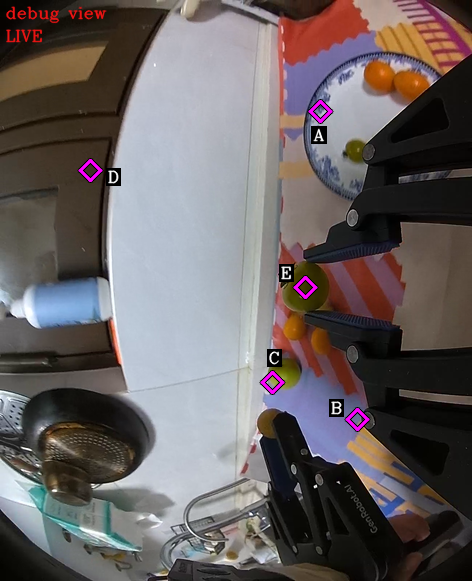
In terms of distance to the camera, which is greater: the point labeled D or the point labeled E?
the point labeled D

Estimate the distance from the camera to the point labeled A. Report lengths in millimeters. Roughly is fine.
approximately 221 mm

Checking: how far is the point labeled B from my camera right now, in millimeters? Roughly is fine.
approximately 225 mm

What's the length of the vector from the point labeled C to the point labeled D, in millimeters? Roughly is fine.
approximately 405 mm

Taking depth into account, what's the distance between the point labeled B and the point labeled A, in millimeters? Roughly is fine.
approximately 406 mm

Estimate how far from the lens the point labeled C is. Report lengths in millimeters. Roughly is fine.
approximately 302 mm

